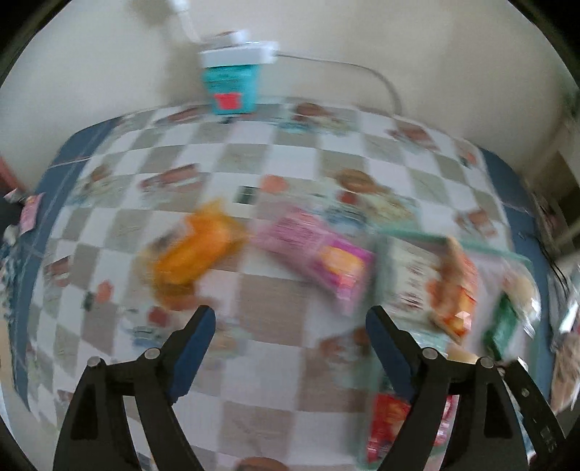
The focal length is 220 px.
The checked tablecloth seen at (x=261, y=290) lies at roughly 0.21 metres from the camera.
The real-world distance between the orange packet seen at (x=189, y=254) and the checked tablecloth seen at (x=261, y=290) is approximately 0.07 metres.
The direct distance between the spot at pixel (x=401, y=419) and the spot at pixel (x=347, y=130) works out to 0.37 metres.
The camera depth at the spot at pixel (x=385, y=173) is 0.27 metres.
